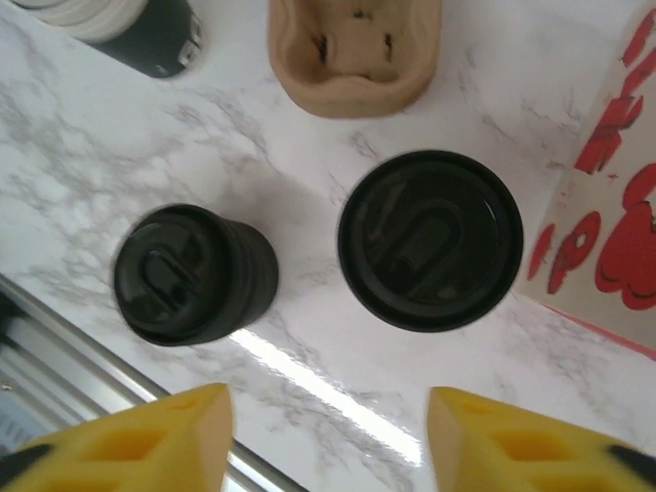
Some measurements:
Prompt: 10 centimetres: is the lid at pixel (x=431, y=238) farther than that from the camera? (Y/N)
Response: Y

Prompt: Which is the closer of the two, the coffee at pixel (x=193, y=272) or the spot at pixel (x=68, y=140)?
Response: the coffee at pixel (x=193, y=272)

